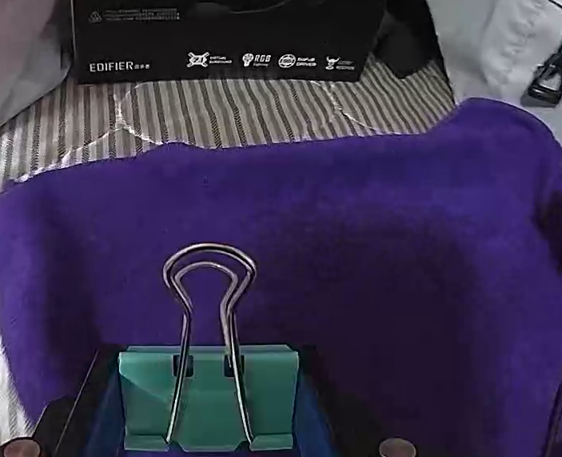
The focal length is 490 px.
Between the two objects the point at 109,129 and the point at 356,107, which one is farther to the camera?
the point at 356,107

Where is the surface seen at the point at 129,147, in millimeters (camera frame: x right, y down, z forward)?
(-88, -48, 277)

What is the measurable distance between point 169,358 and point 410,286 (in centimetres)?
17.7

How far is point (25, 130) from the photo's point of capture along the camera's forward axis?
10.45 inches

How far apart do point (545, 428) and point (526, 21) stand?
250 millimetres

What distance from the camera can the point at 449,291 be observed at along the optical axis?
259 millimetres

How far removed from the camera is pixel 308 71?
1.134ft

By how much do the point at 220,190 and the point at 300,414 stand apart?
0.506ft

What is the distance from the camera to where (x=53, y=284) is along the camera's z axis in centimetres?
18.4

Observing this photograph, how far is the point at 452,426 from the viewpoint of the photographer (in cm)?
21.2

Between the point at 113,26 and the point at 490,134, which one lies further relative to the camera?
the point at 490,134

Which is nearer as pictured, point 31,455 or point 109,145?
point 31,455

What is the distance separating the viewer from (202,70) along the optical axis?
1.045 ft

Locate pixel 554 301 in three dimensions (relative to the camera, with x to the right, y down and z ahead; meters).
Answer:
(0.174, 0.044, 0.273)

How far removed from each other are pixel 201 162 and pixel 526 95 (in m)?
0.235

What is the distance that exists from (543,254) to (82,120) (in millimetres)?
308

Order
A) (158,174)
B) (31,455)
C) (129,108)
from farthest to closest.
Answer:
(129,108) → (158,174) → (31,455)

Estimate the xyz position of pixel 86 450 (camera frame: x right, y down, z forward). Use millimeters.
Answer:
(-31, 37, 71)

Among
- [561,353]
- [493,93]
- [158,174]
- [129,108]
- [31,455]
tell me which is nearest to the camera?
[31,455]

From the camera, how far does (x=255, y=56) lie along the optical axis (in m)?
0.321

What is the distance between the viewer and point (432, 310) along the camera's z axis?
0.249 m

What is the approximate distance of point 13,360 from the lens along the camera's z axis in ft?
0.513

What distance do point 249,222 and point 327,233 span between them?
4.2 centimetres
